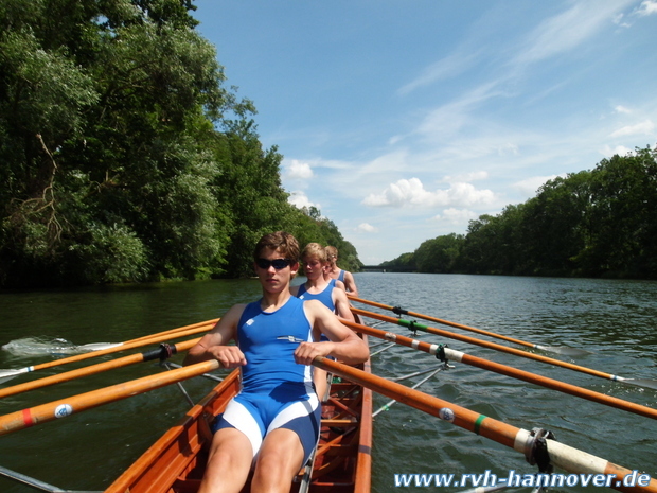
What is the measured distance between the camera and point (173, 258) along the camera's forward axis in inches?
944

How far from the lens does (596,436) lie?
16.1 feet

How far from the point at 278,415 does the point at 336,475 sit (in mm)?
1169

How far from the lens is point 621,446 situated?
4.64m

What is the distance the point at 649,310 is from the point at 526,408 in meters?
14.6

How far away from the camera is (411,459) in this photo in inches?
169

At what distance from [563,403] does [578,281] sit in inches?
1627

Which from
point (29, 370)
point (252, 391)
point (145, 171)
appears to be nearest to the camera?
point (252, 391)

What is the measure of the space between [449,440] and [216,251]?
19883 mm

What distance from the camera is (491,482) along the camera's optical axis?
152 inches

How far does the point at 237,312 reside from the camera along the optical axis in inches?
125

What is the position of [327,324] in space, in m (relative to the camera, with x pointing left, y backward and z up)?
(0.00, -3.14, -0.60)

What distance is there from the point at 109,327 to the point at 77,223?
8805 millimetres

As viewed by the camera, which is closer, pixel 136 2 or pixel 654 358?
pixel 654 358

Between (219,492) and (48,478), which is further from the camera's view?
(48,478)

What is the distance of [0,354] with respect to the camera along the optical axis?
7129 mm

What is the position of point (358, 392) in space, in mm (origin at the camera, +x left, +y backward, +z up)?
(-398, -5426, -1925)

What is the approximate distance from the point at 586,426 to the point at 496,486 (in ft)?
10.1

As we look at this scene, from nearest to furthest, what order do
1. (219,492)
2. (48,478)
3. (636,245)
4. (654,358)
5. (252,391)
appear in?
(219,492), (252,391), (48,478), (654,358), (636,245)

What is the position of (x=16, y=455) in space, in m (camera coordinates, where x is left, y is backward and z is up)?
(3.02, -3.99, -2.02)

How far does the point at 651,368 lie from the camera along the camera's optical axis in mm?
7910

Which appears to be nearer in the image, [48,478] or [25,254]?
[48,478]

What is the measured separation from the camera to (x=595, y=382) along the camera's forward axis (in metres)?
6.94
